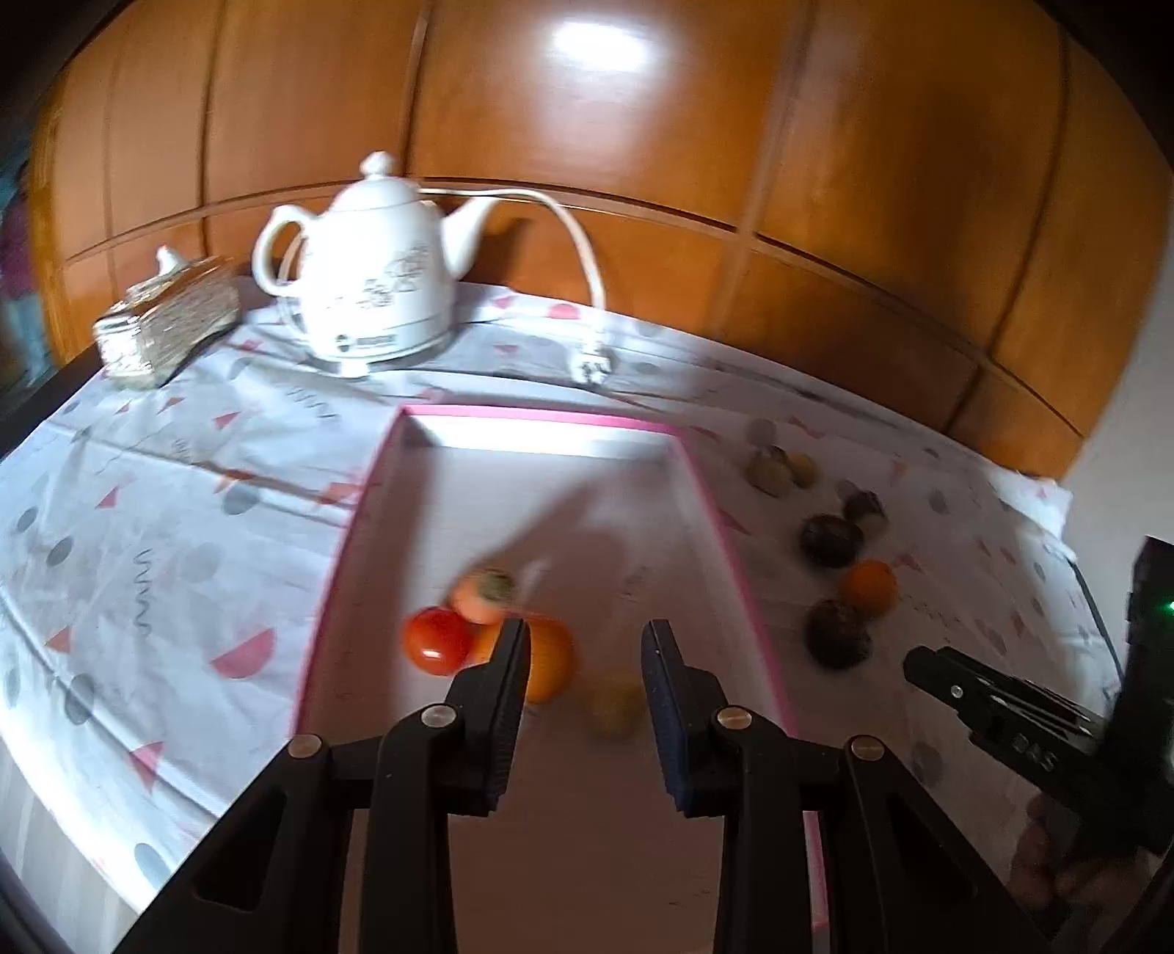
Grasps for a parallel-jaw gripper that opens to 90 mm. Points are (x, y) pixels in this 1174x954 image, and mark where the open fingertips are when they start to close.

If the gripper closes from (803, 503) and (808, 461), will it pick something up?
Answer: No

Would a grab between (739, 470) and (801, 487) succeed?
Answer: No

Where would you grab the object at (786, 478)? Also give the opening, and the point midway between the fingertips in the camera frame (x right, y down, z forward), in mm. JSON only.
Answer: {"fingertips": [[737, 462], [798, 478]], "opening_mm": 54, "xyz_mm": [143, -30, 323]}

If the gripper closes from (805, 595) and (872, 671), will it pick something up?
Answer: Yes

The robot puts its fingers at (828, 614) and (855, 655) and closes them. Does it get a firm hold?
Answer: No

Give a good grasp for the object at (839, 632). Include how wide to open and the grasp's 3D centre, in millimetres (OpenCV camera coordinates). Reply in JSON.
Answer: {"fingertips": [[799, 597], [868, 679]], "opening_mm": 67, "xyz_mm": [146, 75, 225]}

